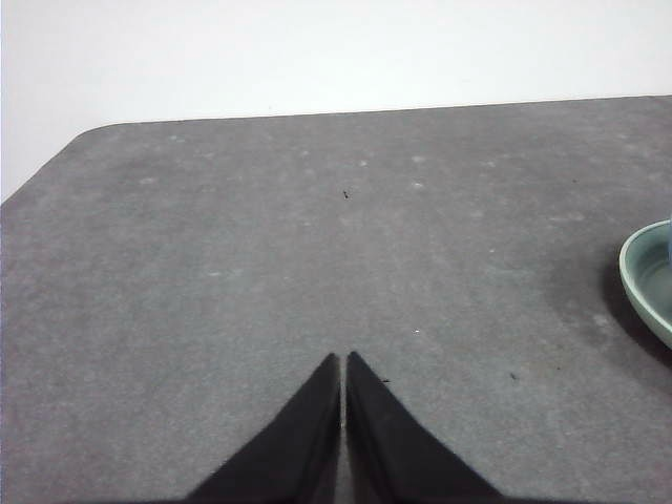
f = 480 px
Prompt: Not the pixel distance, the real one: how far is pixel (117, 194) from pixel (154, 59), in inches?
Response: 10.0 inches or so.

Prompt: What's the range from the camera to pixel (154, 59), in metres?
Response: Its depth is about 0.642 metres.

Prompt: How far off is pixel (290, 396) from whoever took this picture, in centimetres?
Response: Roughly 26.6 centimetres.

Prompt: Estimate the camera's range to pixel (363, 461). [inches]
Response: 3.6 inches or so.

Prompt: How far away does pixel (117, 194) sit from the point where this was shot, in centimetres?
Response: It's about 48.8 centimetres away.

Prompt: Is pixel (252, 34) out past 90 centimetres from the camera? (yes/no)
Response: no

